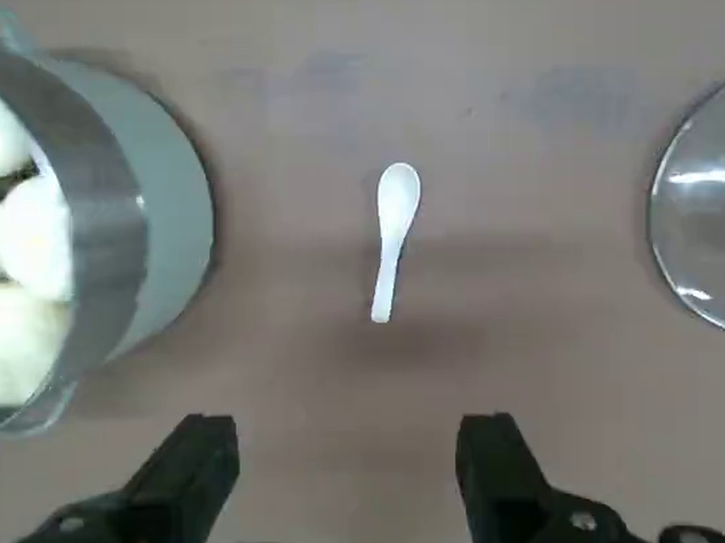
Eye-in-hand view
Is distance camera to the spoon near x=391, y=240 smaller than 30 cm? Yes or no? No
I'd like the distance from the camera to point x=227, y=263. In centimeters, please. 48.3 cm
I'd like to know the distance between the spoon near x=391, y=240 and point x=126, y=406. In centimeters, please. 31.3 cm
which of point x=126, y=406 and point x=22, y=290 does the camera see from farther away Point x=126, y=406
distance point x=227, y=263 and point x=331, y=479
In centimeters, please. 24.0 cm
What depth does the camera see point x=617, y=294 at, in centimeters? 46.2 cm
how far point x=617, y=294 from point x=22, y=290
In centimeters, please. 46.4 cm
